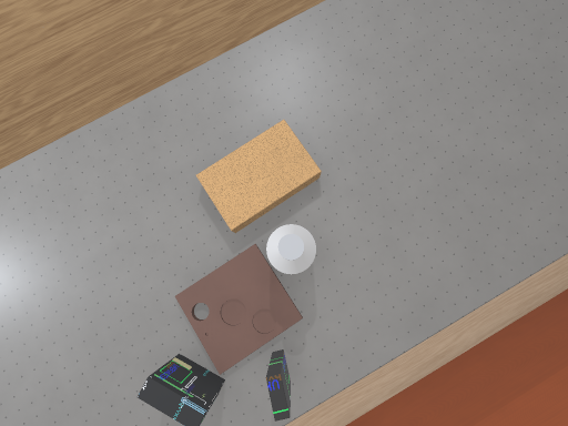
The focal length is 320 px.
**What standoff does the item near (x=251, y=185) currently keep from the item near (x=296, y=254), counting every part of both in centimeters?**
About 4.1 cm.

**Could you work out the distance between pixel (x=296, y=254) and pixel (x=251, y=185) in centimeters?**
About 15.4 cm.

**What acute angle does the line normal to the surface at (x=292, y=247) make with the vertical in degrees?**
About 0°.

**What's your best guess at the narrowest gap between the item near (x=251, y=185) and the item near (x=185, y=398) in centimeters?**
About 19.4 cm.

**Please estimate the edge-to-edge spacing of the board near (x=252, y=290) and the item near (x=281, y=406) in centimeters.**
About 1.6 cm.

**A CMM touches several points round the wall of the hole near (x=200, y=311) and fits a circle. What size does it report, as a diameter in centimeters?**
About 2.6 cm.

